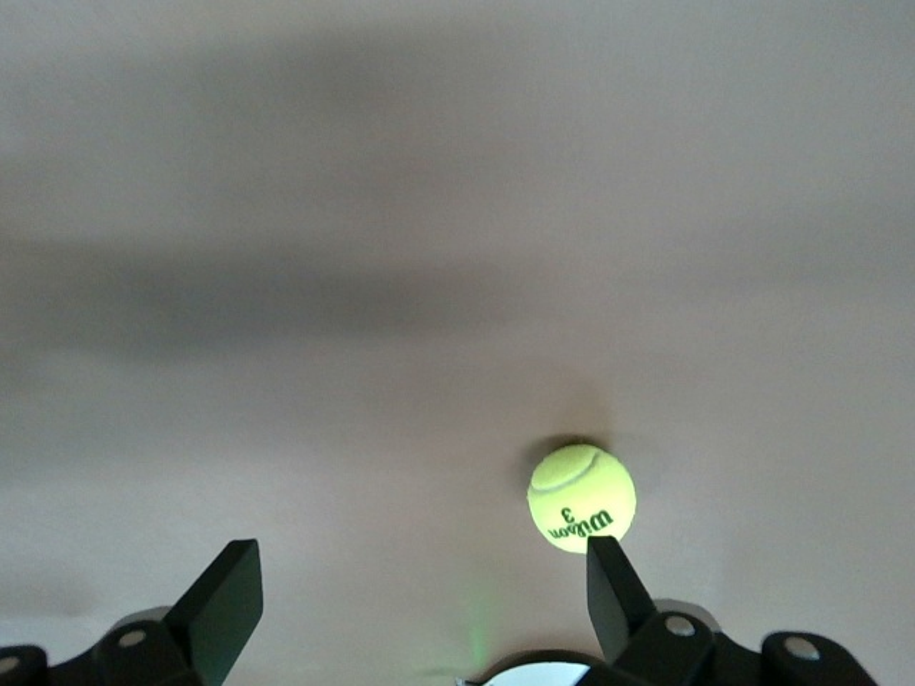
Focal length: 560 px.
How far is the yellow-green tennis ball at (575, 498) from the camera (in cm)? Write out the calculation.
Actual size ≈ 6.6 cm
Edge pixels: (532, 515), (631, 478)
Apparent size = √((631 − 532)² + (515 − 478)²) = 106 px
Depth = focal length × actual size ÷ apparent size = 560 × 6.6 ÷ 106 = 34.9 cm
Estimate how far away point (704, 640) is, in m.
0.100
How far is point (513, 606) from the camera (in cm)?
48.0
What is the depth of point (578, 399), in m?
0.350
